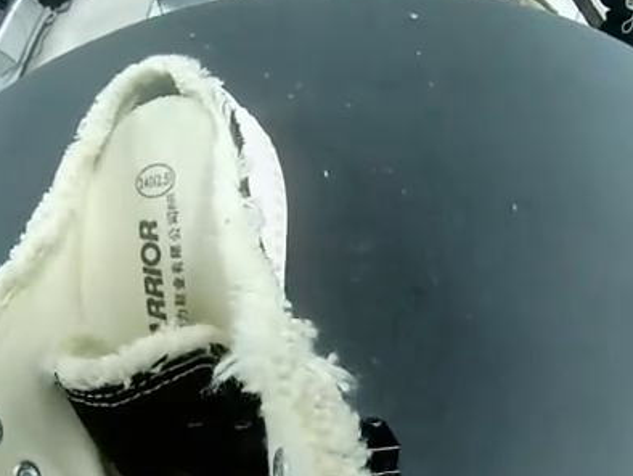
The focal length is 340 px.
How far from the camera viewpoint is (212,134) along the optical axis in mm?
97

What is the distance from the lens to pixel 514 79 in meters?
0.144

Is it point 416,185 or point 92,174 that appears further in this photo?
point 416,185

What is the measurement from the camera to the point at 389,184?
0.449 ft

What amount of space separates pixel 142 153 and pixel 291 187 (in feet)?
0.200

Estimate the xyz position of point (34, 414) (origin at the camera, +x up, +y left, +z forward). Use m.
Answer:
(-0.044, 0.072, 0.056)

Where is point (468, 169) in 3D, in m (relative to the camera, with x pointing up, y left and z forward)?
(0.031, -0.067, 0.136)

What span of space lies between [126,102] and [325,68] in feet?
0.300

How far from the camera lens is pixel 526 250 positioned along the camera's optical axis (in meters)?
0.129

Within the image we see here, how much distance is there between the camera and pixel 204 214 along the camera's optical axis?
10.2cm

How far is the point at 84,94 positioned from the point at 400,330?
0.703 ft

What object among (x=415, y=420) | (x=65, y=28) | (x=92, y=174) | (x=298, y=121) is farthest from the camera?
(x=65, y=28)

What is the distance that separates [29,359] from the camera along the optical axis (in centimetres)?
6.2

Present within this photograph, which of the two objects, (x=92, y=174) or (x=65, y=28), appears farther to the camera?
(x=65, y=28)

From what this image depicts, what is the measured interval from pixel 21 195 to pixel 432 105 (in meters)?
0.234

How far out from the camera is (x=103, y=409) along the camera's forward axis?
62 mm

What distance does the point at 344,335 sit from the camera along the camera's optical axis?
12.8cm

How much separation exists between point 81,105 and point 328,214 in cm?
16.1

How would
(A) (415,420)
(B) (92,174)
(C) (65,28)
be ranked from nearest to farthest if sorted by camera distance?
(B) (92,174) < (A) (415,420) < (C) (65,28)

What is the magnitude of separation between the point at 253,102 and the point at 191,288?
9.2 cm

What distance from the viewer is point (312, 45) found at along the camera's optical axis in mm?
151

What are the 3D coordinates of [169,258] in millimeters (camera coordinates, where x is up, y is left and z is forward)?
(-6, 48, 104)
